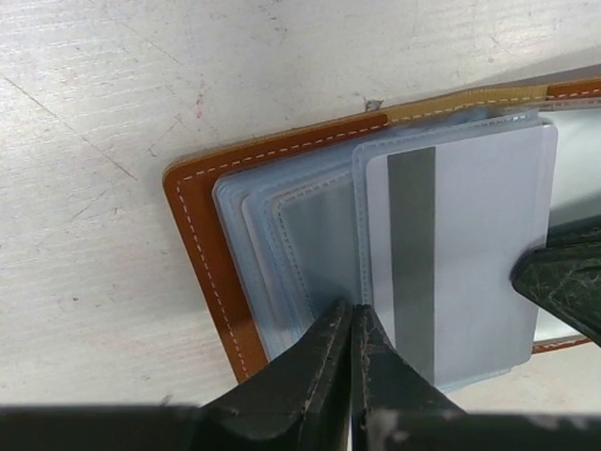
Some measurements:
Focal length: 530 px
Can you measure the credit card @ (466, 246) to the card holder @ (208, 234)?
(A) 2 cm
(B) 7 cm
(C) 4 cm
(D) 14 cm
B
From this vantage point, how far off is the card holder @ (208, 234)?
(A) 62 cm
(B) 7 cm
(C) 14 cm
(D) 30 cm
C
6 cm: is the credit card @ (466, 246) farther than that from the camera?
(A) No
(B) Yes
B
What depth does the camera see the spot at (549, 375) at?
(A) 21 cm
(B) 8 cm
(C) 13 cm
A
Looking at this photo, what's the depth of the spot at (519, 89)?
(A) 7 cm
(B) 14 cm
B
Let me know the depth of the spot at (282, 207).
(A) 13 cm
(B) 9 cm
A
